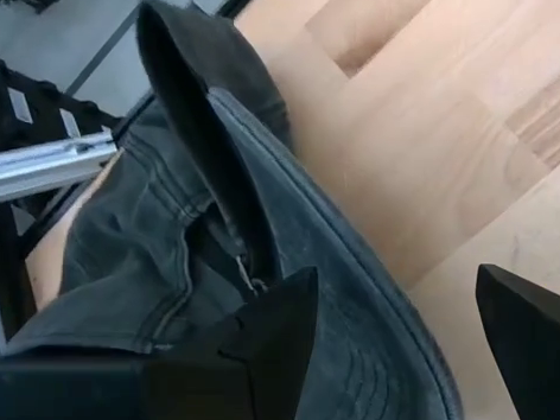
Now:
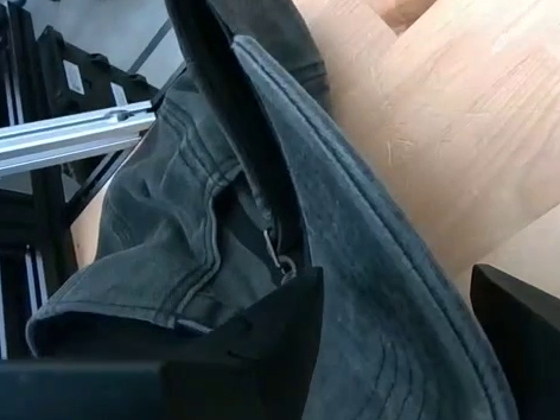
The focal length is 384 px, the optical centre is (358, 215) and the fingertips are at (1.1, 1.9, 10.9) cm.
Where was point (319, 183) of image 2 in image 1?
[291, 216]
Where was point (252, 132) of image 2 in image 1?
[224, 172]
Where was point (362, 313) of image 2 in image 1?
[332, 325]
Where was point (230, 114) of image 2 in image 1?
[203, 153]
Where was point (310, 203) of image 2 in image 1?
[281, 232]
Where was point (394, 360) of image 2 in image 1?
[361, 363]
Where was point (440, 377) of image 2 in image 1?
[400, 373]
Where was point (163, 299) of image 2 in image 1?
[139, 326]
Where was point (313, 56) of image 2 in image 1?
[275, 98]
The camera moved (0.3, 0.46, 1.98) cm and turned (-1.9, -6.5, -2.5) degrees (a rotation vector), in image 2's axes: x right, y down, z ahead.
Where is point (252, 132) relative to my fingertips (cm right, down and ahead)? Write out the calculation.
In image 1: (224, 172)
Lens distortion: small
Corrected for the turn = (224, 172) rotated by (1.9, 6.5, 2.5) degrees = (273, 156)
Shift in y = 156 − 132 = 24 px
Pixels from centre = 156 − 215 = -59 px
Depth = (focal length × move down − pixels from centre × move ahead) ÷ shift = (384 × 0.46 − (-59) × 1.98) ÷ 24 = (176.64 − (-116.82)) ÷ 24 = 293.46 ÷ 24 = 12.2 cm
Right of the camera = (x − centre x) × depth ÷ focal length = (252 − 358) × 12.2 ÷ 384 = -3.4 cm
Down from the camera = (y − centre y) × depth ÷ focal length = (132 − 215) × 12.2 ÷ 384 = -2.6 cm
From the fingertips = (right, down, depth) − fingertips = (-3.4, -2.6, 12.2) − (1.1, 1.9, 10.9) = (-4.5, -4.5, 1.3) cm
Between the fingers? no
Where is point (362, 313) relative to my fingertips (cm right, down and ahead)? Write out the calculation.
In image 1: (332, 325)
Lens distortion: small
Corrected for the turn = (332, 325) rotated by (1.9, 6.5, 2.5) degrees = (371, 311)
Shift in x = 371 − 362 = 9 px, too small to triangulate
Depth by eye ≈ 10.9 cm
Right of the camera = (x − centre x) × depth ÷ focal length = (362 − 358) × 10.9 ÷ 384 = 0.1 cm
Down from the camera = (y − centre y) × depth ÷ focal length = (313 − 215) × 10.9 ÷ 384 = 2.8 cm
From the fingertips = (right, down, depth) − fingertips = (0.1, 2.8, 10.9) − (1.1, 1.9, 10.9) = (-1.0, 0.9, 0.0) cm
Between the fingers? yes
